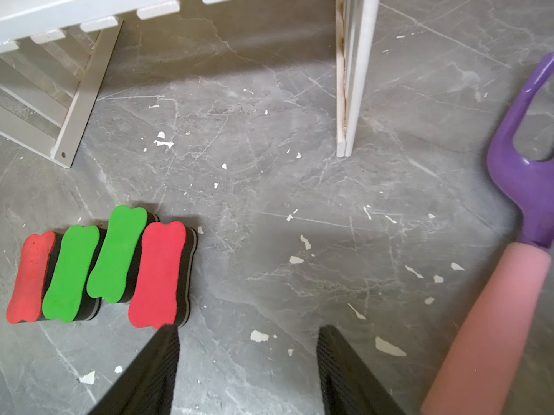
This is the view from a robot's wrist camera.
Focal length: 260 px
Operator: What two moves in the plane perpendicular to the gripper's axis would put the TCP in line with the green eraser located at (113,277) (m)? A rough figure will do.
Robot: left: 0.10 metres, down: 0.06 metres
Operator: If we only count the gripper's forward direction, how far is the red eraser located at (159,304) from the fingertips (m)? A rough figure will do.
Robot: approx. 0.07 metres
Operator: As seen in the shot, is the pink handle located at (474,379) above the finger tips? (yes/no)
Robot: no
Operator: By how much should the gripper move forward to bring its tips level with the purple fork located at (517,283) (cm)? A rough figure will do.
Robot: approx. 4 centimetres
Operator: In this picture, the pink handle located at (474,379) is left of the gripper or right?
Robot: right
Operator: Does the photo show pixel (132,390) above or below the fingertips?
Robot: below
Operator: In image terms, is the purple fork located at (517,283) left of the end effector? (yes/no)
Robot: no
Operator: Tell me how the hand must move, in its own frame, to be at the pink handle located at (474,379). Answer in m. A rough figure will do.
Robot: right: 0.11 metres, down: 0.05 metres, forward: 0.01 metres
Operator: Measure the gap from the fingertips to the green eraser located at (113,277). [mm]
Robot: approx. 147 millimetres
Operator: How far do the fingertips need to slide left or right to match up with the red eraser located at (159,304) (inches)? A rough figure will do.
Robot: left: 2 inches
